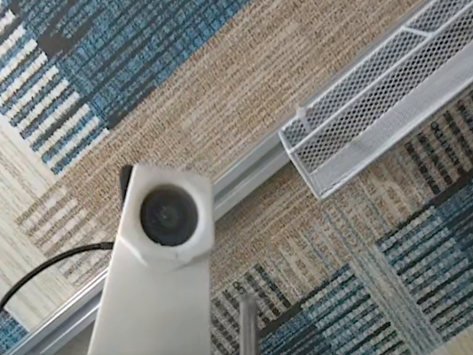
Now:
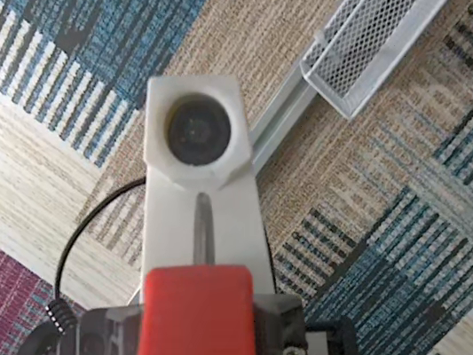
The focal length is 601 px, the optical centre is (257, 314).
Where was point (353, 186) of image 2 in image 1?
[299, 253]
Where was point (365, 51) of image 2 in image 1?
[338, 137]
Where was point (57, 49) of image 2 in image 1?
[38, 48]
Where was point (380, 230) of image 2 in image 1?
[315, 298]
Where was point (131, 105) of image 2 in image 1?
[103, 123]
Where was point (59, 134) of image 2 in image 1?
[20, 131]
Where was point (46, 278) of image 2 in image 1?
out of view
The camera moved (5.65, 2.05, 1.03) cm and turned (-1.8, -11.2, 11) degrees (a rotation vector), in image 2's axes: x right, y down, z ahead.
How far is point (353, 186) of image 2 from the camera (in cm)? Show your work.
Same point in image 1: (299, 253)
Lens distortion: small, but non-square pixels can throw off triangulation
Depth by eye ≈ 60.8 cm
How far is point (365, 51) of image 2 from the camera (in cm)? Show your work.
Same point in image 1: (338, 137)
Lens distortion: small, but non-square pixels can throw off triangulation
Depth by eye ≈ 48.4 cm
